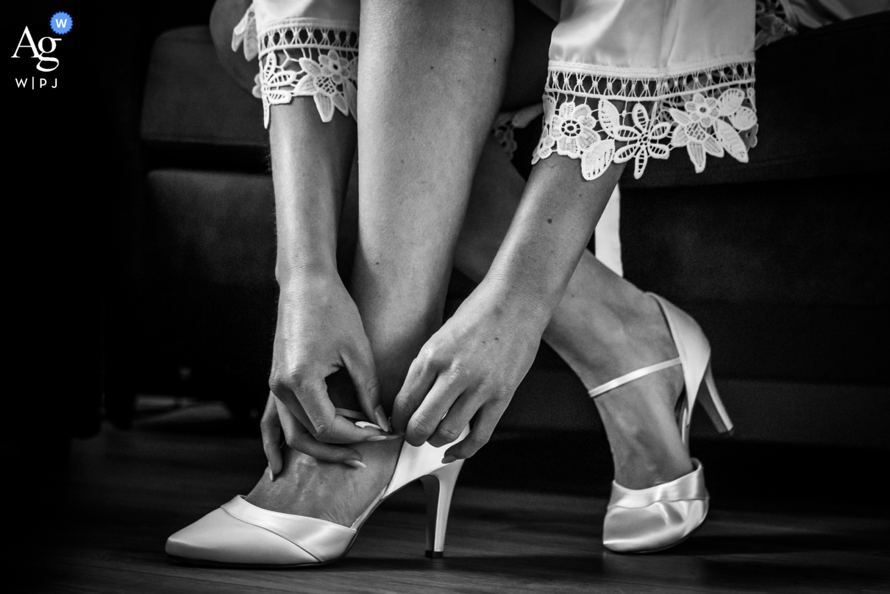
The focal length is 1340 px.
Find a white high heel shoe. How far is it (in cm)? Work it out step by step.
Pixel: (312, 534)
Edges: (168, 553), (456, 481)
Apparent span = √((456 - 168)² + (553 - 481)²) = 297 px
True span ≈ 23.5 cm
Depth = focal length · true span / apparent span = 1340 · 23.5 / 297 = 106.0 cm
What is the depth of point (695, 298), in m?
1.473
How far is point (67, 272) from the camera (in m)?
1.552
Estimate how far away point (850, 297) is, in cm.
141.1
